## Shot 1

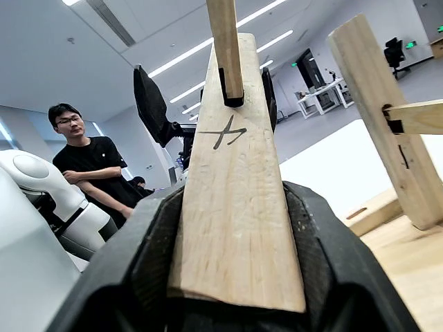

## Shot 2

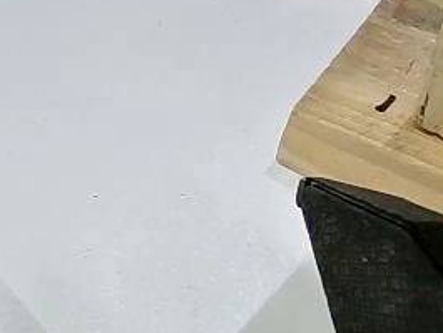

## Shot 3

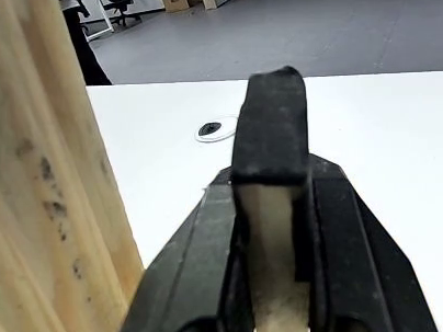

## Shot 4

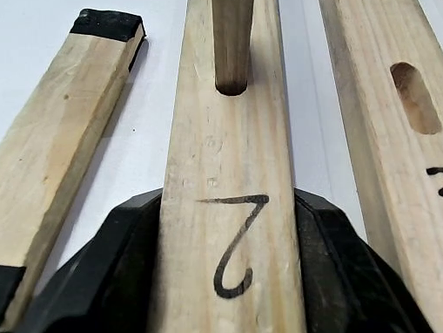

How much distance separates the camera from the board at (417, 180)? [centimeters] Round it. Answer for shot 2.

18 centimetres

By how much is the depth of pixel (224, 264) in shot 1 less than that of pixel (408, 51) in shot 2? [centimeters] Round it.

15 centimetres

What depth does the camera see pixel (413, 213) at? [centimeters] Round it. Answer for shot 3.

21 centimetres

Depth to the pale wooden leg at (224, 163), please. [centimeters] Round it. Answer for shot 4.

9 centimetres

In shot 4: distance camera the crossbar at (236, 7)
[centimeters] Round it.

7 centimetres

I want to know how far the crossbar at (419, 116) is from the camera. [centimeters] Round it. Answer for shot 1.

17 centimetres

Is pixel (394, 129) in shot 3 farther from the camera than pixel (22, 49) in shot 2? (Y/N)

Y

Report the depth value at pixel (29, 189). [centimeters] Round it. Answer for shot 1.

25 centimetres

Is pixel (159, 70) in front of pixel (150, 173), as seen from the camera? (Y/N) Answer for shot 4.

N

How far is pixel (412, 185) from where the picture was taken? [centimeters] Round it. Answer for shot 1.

22 centimetres

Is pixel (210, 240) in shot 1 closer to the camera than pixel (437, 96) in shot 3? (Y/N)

Y

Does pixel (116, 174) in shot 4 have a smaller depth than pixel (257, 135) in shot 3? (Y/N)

N

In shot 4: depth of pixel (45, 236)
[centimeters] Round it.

8 centimetres

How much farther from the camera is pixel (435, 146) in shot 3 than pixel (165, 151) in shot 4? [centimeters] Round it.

14 centimetres

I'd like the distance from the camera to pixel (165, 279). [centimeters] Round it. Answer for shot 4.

7 centimetres

